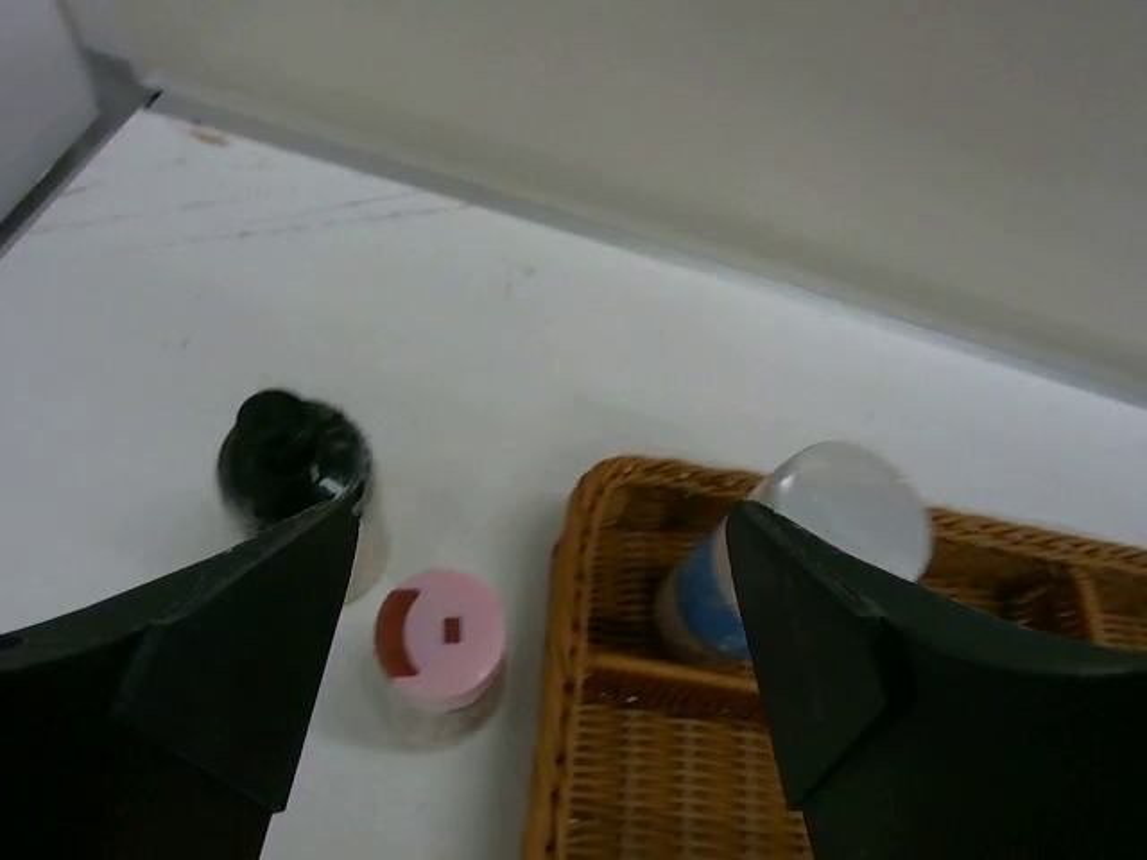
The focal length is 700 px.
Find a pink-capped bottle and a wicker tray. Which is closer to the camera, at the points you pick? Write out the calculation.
Pink-capped bottle: pixel (439, 627), depth ~ 24.9 cm
Wicker tray: pixel (655, 765), depth ~ 33.1 cm
Comparison: 24.9 < 33.1
Closer: pink-capped bottle
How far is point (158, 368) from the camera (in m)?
0.398
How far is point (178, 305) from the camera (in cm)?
42.0
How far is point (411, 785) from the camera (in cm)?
31.8
